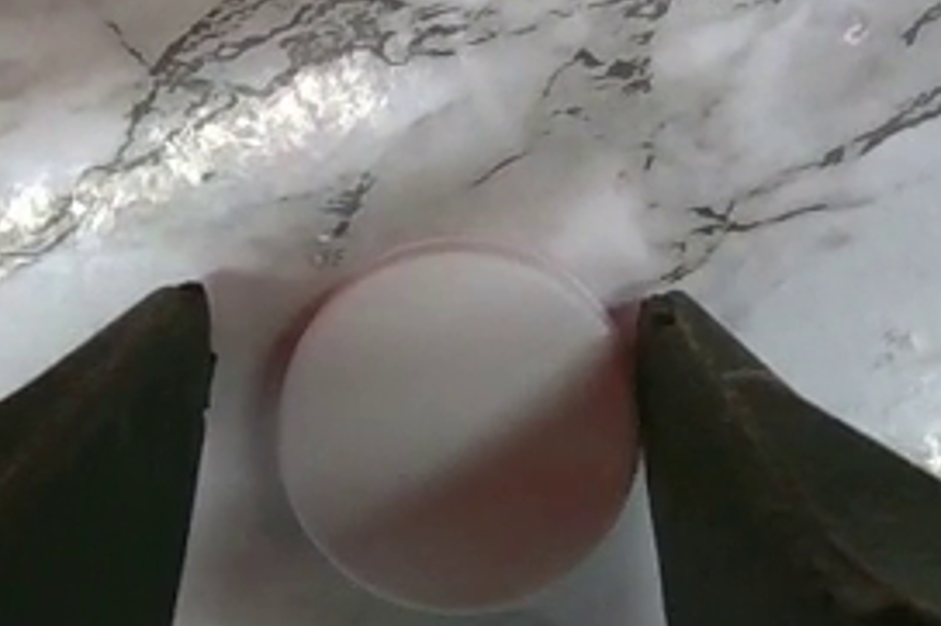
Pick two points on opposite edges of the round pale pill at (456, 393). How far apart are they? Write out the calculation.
True span ≈ 3.9 cm
Endpoints: (456, 247), (456, 610)
Apparent span = 610 − 247 = 363 px
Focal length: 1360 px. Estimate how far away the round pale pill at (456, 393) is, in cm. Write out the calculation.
Depth = focal length × true span ÷ apparent span = 1360 × 3.9 ÷ 363 = 14.6 cm
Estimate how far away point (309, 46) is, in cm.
15.3
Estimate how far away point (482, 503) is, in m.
0.144
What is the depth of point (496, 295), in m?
0.145
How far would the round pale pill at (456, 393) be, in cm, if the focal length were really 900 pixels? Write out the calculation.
Depth = focal length × true span ÷ apparent span = 900 × 3.9 ÷ 363 = 9.7 cm
